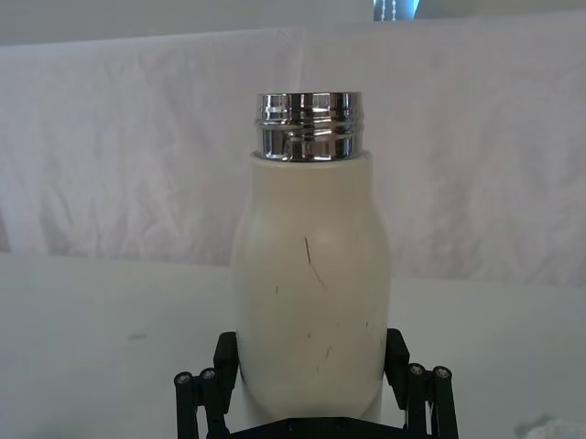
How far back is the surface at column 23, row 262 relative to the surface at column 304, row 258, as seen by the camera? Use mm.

422 millimetres

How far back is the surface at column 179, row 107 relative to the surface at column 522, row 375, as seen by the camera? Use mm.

214 millimetres

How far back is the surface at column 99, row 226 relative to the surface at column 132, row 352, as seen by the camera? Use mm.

262 millimetres

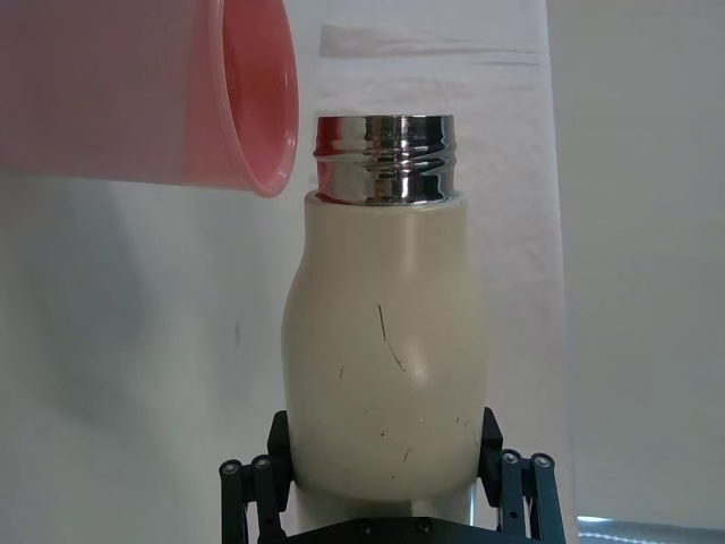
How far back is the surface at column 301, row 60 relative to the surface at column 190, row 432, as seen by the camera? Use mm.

231 millimetres

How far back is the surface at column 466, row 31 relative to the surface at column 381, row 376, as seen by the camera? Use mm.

497 millimetres

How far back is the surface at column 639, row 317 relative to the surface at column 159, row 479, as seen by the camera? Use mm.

502 millimetres

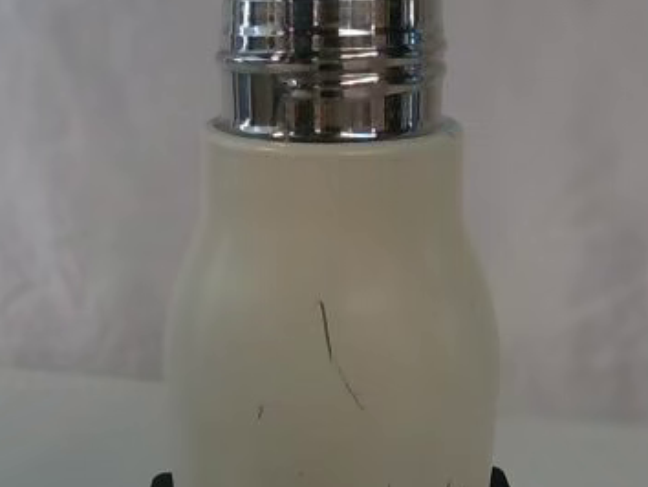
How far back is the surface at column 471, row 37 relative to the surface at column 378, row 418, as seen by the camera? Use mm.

344 millimetres

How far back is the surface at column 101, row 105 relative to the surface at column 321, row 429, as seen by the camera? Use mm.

398 millimetres

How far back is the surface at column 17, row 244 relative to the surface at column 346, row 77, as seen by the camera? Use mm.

452 millimetres

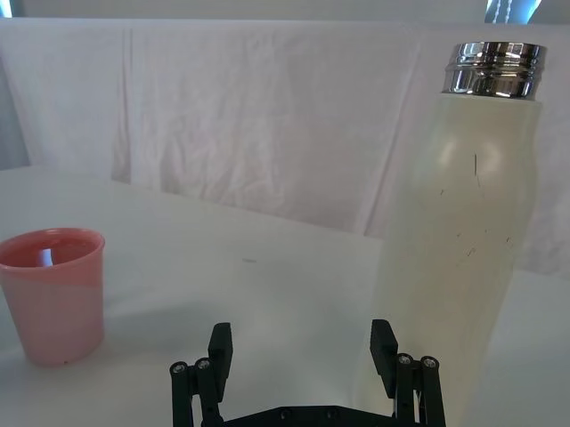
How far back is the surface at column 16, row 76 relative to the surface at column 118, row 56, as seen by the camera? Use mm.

119 millimetres

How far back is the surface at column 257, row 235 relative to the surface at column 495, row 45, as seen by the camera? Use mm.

364 millimetres

